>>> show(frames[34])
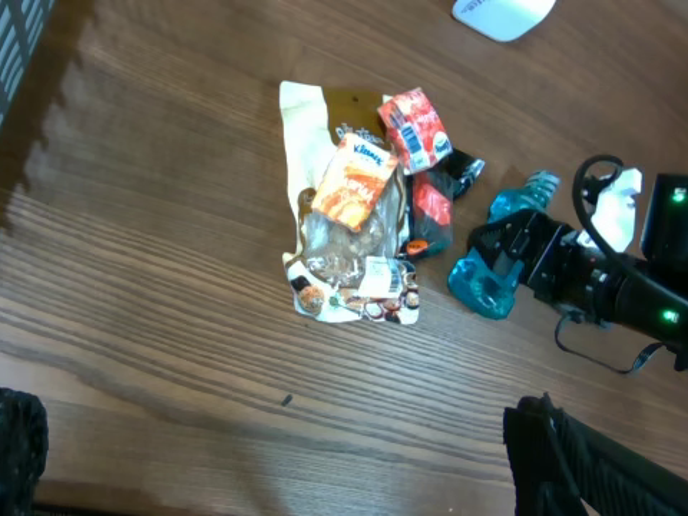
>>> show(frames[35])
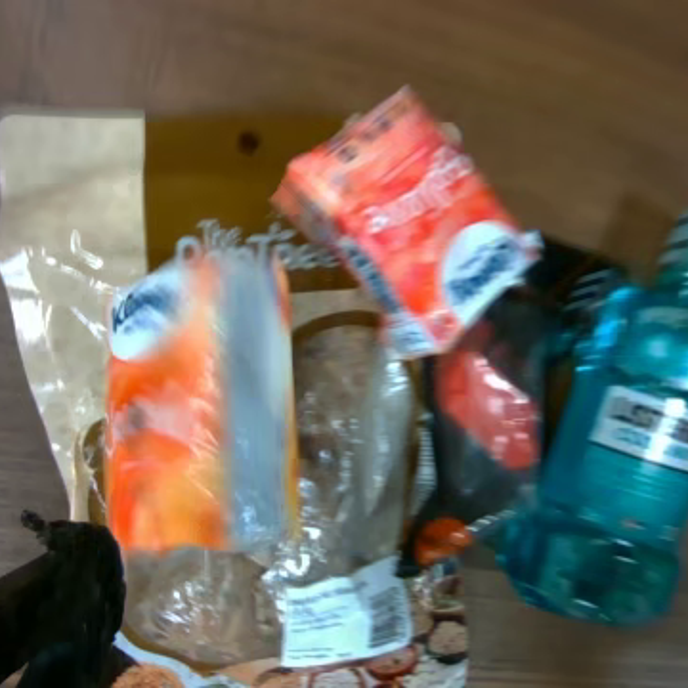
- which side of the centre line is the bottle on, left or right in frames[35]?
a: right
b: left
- a: right
